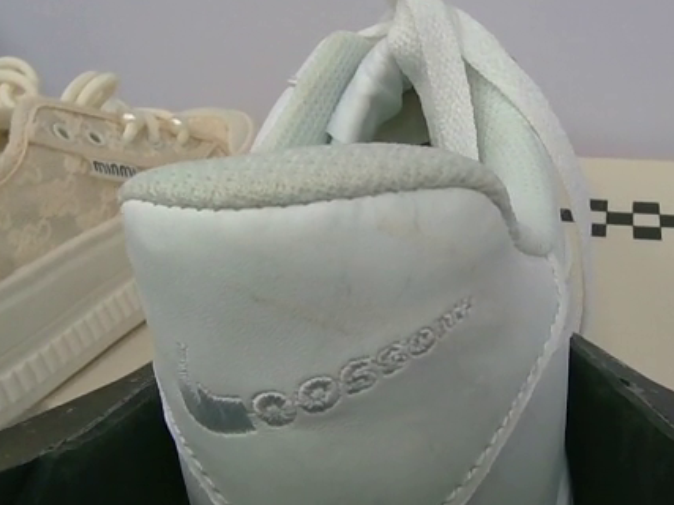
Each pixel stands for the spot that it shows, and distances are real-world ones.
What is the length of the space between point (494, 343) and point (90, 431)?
5.8 centimetres

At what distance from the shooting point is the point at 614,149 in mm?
339

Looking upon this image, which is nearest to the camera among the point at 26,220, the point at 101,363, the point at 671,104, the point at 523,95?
the point at 523,95

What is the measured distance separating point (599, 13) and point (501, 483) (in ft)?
0.966

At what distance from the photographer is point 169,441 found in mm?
112

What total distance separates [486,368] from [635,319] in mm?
161

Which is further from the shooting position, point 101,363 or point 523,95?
point 101,363

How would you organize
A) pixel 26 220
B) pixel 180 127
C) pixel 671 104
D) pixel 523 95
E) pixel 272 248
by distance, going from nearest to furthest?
1. pixel 272 248
2. pixel 523 95
3. pixel 26 220
4. pixel 180 127
5. pixel 671 104

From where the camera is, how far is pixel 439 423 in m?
0.084

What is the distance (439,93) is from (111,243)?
0.534 ft

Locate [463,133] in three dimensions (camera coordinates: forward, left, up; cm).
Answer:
(11.0, -2.3, 2.1)

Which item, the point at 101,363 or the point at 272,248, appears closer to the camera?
the point at 272,248

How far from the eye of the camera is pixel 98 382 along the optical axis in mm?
225

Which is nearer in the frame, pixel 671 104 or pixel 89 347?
pixel 89 347

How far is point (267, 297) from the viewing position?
0.075 m

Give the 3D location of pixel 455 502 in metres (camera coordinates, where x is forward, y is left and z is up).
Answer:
(0.088, -0.017, -0.037)

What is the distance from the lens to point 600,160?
0.341 m

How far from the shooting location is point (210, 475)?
0.090 meters

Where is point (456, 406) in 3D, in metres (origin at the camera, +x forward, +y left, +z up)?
(0.085, -0.017, -0.021)

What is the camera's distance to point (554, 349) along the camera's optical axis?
0.329ft

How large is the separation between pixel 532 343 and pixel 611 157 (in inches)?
11.28

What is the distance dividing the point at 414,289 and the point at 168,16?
1.301 ft

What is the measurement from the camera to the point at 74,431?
89 mm
